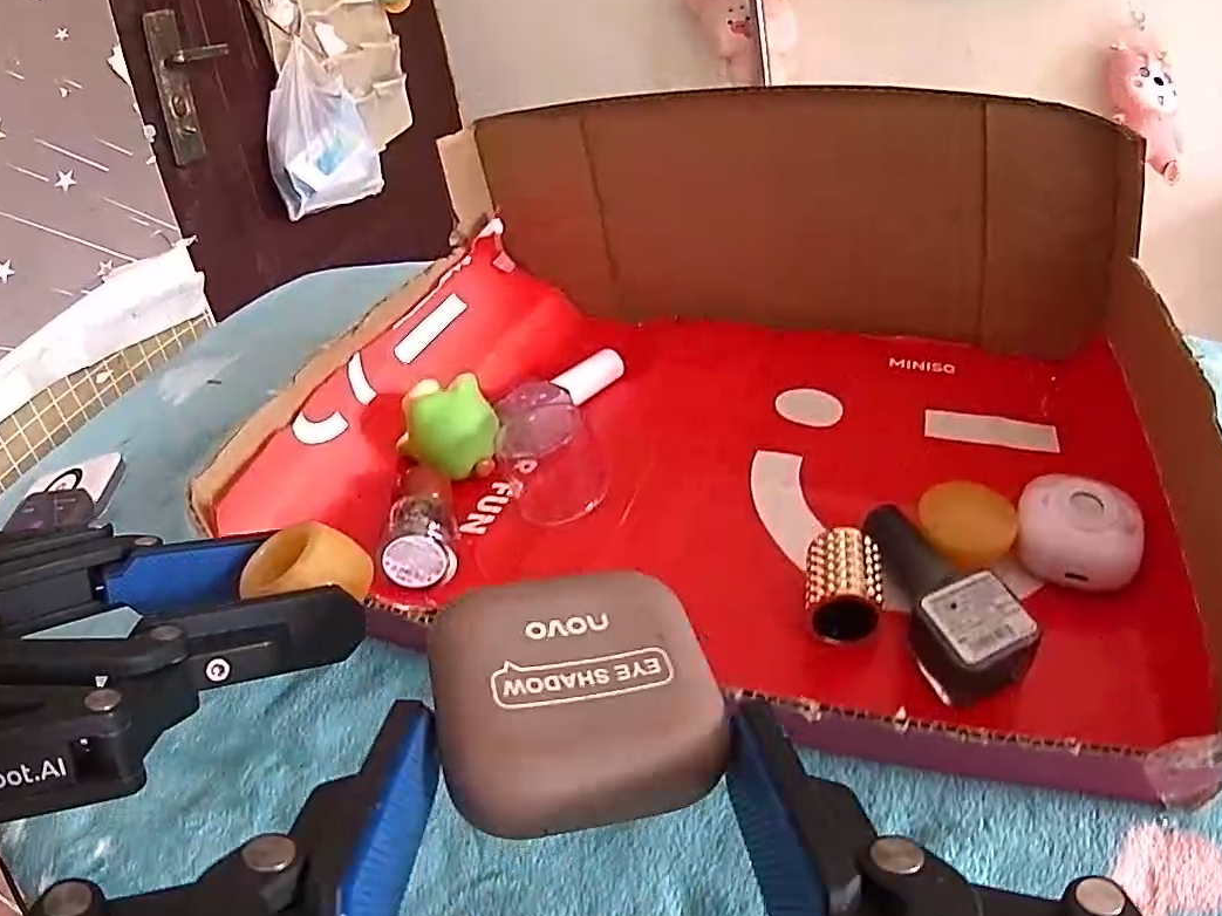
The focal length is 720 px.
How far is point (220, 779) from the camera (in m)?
0.22
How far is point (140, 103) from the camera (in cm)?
73.3
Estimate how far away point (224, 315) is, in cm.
97.1
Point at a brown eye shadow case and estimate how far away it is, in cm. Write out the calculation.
Position in the image: (578, 701)
Opposite edges: (435, 726), (715, 677)
Size in the image = sqrt((715 - 435)^2 + (726 - 677)^2) = 284 px
Real size: about 4.6 cm
Distance from the camera = focal length * real size / size in the image = 720 * 4.6 / 284 = 11.7 cm
